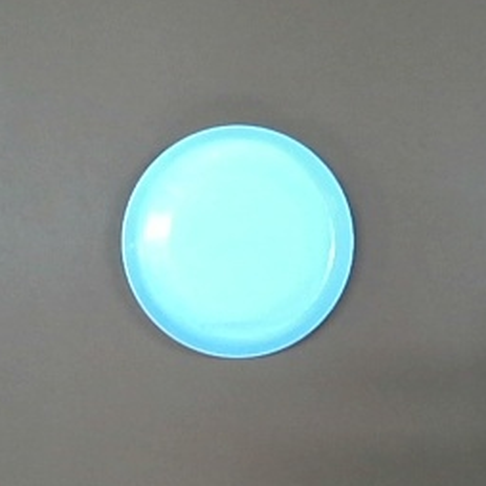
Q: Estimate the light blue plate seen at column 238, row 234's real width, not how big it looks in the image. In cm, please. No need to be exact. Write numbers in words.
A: nineteen centimetres
